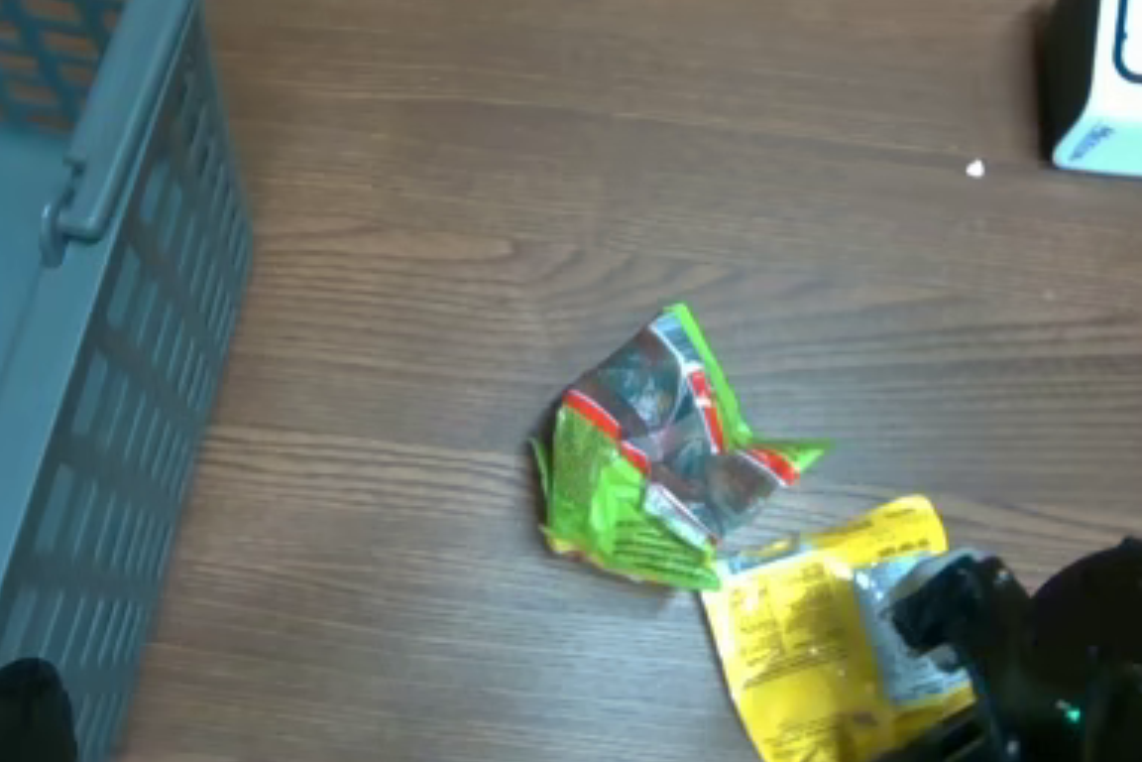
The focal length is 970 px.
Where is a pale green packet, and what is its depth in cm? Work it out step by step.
Position in the image: (658, 465)
Endpoints: (576, 385), (725, 531)
Span in the image = √((725 - 576)² + (531 - 385)²) = 209 px
Physical span ≈ 10.3 cm
Distance = focal length × physical span / span in the image = 970 × 10.3 / 209 = 47.8 cm
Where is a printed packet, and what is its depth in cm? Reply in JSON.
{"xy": [837, 695], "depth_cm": 48.3}
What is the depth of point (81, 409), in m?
0.288
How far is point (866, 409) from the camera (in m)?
0.543
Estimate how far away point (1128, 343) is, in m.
0.569
